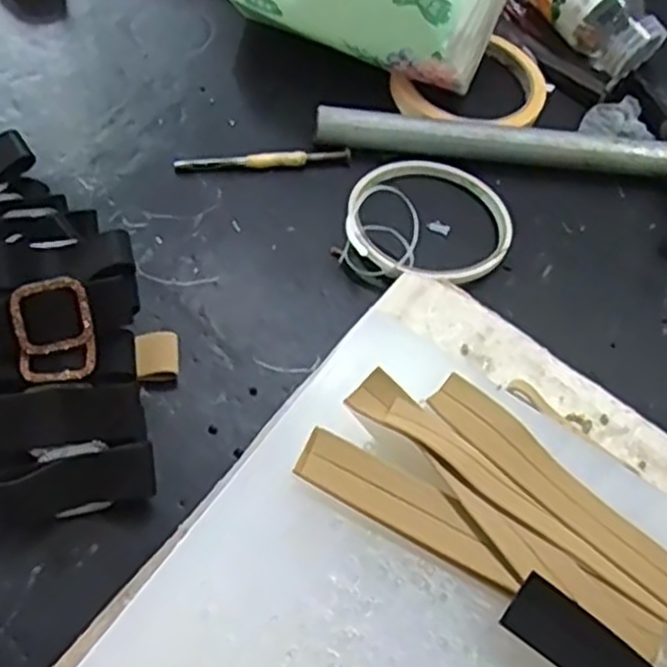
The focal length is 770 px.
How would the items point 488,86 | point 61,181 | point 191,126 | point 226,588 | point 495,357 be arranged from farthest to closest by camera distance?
1. point 488,86
2. point 191,126
3. point 61,181
4. point 495,357
5. point 226,588

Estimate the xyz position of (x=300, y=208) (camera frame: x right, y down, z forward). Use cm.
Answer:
(-1.7, -6.6, 40.3)

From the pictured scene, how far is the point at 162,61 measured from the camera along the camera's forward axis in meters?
0.45

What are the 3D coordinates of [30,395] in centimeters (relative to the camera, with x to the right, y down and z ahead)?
(-11.5, 2.4, 29.5)

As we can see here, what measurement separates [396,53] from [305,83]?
0.06m

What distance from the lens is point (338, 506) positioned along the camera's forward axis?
273mm

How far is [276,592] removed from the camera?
0.840ft

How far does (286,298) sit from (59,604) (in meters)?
0.16

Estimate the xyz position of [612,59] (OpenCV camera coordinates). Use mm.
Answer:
(170, -167, 464)

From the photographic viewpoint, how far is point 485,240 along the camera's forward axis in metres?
0.41

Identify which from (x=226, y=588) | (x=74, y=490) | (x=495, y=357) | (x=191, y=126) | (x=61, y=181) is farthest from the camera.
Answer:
(x=191, y=126)

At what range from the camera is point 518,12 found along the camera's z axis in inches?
19.93

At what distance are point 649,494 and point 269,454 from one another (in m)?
0.14

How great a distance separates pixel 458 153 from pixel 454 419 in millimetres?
187

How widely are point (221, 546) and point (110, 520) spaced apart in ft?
0.22

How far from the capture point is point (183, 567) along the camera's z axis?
0.26 metres

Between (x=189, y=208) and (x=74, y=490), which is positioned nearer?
(x=74, y=490)

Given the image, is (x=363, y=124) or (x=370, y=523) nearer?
(x=370, y=523)

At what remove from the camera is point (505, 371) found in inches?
13.19

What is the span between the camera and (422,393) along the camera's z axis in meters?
0.30

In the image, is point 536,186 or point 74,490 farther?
point 536,186

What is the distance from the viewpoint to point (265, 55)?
46.2 centimetres

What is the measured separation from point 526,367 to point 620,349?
0.08 meters
